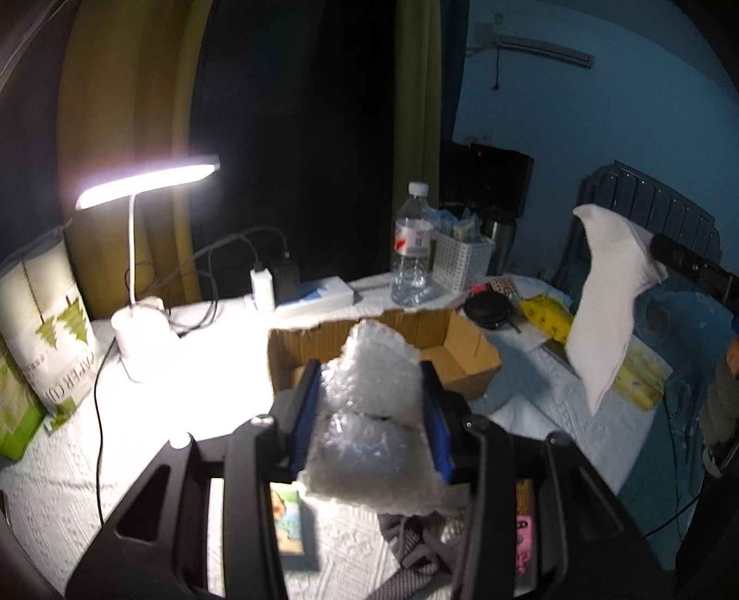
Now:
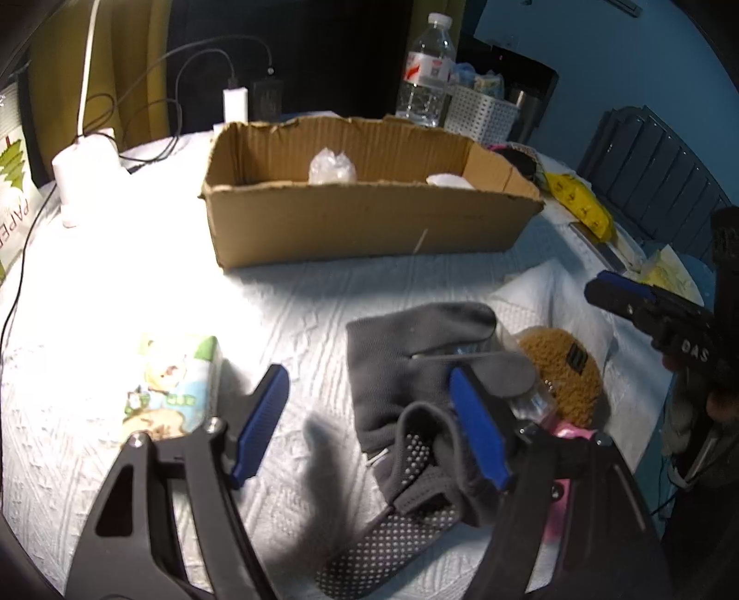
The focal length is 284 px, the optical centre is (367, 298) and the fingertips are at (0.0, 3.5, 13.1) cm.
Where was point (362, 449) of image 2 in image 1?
[384, 539]
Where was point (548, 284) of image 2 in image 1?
[508, 420]
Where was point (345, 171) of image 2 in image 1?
[358, 361]
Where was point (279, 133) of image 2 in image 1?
[307, 335]
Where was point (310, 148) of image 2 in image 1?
[330, 341]
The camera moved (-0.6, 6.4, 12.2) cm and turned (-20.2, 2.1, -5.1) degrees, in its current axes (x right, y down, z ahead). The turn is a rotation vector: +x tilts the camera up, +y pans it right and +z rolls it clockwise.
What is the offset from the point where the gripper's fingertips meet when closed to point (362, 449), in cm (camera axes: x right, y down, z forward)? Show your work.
Match in image 1: (384, 539)
Lens distortion: too large to triangulate
Estimated depth ≈ 11.8 cm
Right of the camera ≈ -0.2 cm
Down from the camera ≈ 7.0 cm
From the fingertips = (right, down, depth) − fingertips = (-0.2, 7.0, 11.8) − (0.0, 3.5, 13.1) = (-0.2, 3.5, -1.3) cm
Between the fingers? no
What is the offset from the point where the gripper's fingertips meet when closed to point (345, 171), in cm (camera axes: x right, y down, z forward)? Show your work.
Match in image 1: (358, 361)
Lens distortion: too large to triangulate
Estimated depth ≈ 19.9 cm
Right of the camera ≈ -1.6 cm
Down from the camera ≈ -9.6 cm
From the fingertips = (right, down, depth) − fingertips = (-1.6, -9.6, 19.9) − (0.0, 3.5, 13.1) = (-1.6, -13.1, 6.8) cm
Between the fingers? no
